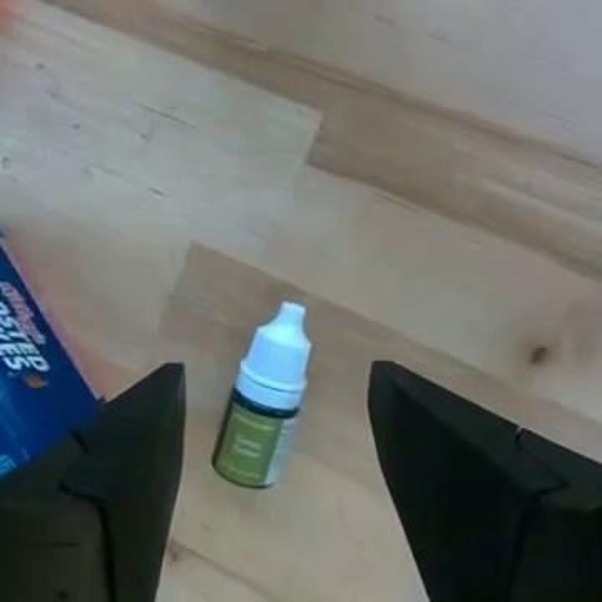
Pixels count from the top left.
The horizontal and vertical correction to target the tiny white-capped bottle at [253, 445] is 0.7 cm left and 2.7 cm down.
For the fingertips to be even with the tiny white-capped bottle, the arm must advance 2.0 cm.
